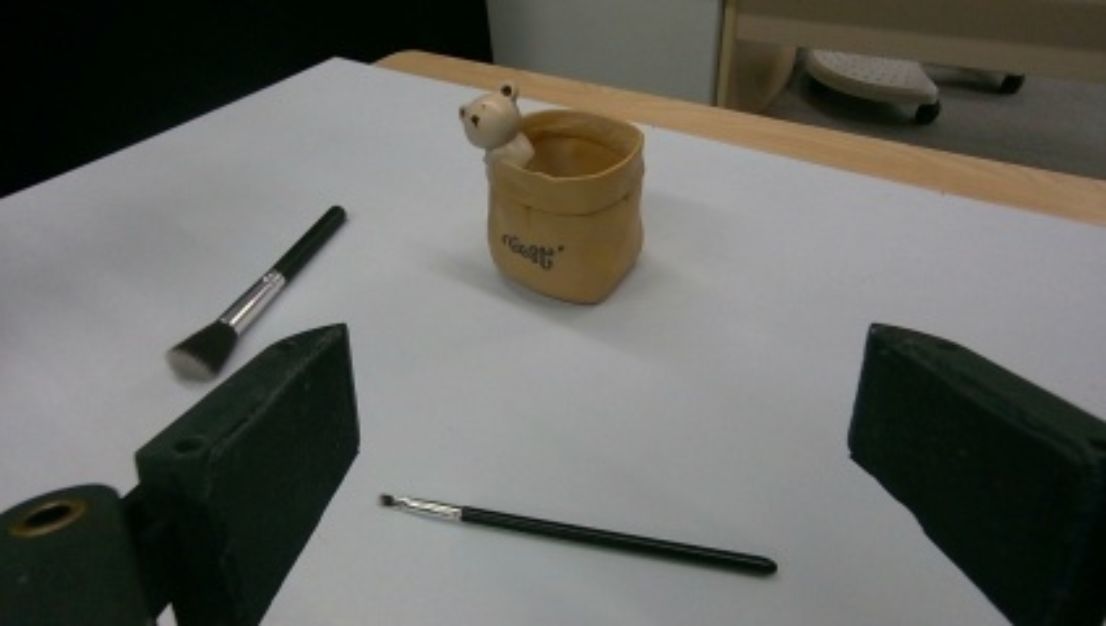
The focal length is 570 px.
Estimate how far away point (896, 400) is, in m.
0.084
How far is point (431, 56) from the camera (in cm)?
66.8
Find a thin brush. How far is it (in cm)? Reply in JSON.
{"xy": [196, 358], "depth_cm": 27.8}
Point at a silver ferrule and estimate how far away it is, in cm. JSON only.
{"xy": [251, 303], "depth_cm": 31.6}
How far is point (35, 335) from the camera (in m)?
0.323
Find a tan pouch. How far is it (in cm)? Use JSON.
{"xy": [567, 236], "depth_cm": 26.9}
